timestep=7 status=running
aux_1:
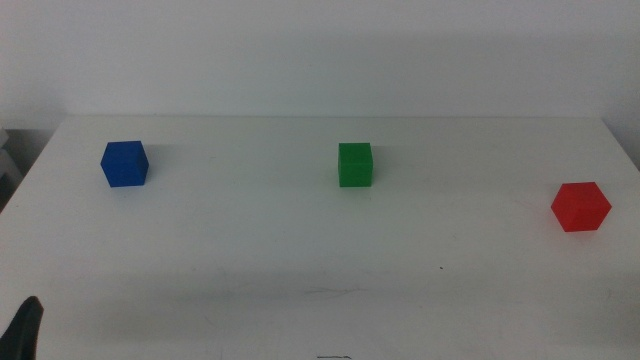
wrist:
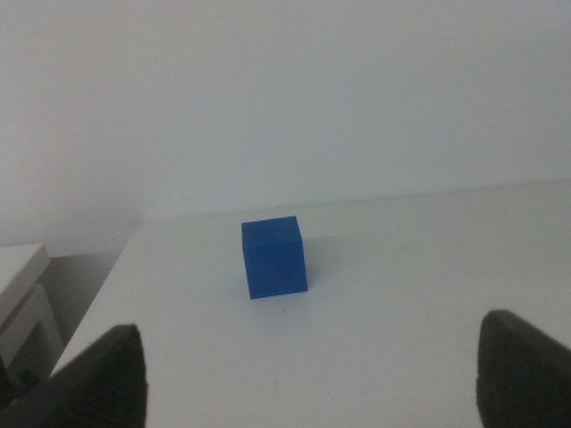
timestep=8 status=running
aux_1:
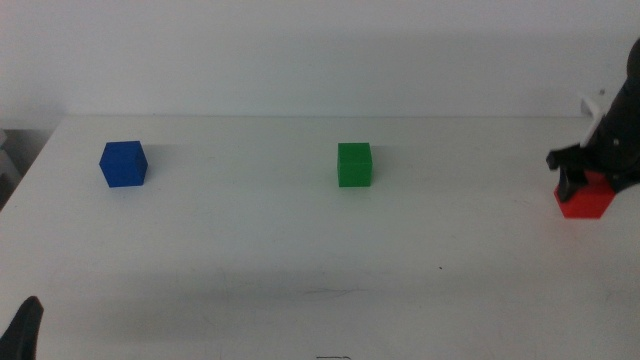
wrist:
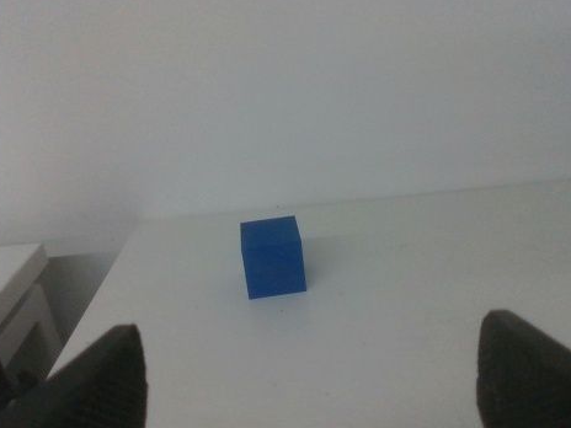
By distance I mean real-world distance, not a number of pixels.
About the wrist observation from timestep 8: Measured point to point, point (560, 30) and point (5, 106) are 60 cm apart.
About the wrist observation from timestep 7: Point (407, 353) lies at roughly 40 cm from the camera.
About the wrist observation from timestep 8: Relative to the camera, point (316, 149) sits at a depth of 64 cm.
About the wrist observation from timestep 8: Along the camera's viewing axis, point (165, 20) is 58 cm out.
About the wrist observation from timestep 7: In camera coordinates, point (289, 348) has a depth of 42 cm.
